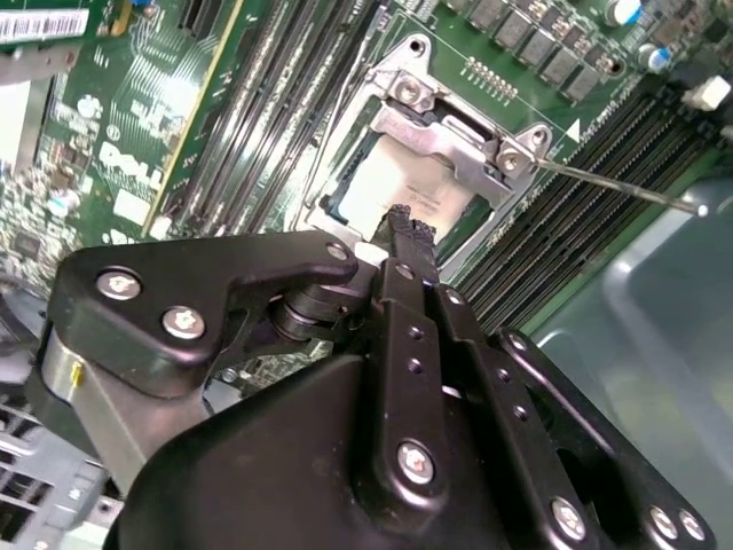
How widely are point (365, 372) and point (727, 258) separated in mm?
144

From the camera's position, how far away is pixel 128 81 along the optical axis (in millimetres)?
166

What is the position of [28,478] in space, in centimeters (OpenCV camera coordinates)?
(-16.5, 10.1, 22.0)

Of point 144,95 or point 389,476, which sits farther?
point 144,95

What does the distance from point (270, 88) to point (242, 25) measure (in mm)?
30

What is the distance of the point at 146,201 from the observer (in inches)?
7.53

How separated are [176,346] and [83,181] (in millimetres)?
159

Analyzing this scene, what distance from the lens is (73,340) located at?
0.222ft

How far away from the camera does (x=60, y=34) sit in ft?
0.405

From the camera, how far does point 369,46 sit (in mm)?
155

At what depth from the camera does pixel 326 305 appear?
0.110 m

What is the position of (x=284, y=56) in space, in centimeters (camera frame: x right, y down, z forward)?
(-2.8, -7.5, 15.7)

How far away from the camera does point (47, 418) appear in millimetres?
79

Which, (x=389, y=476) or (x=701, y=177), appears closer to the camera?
(x=389, y=476)

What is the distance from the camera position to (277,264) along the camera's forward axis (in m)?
0.097

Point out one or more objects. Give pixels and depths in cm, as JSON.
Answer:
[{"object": "cpu cover", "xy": [452, 136], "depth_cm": 15.9}, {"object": "thin locking lever", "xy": [619, 187], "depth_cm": 13.1}]

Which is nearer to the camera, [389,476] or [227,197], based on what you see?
[389,476]

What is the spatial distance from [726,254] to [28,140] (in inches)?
10.24
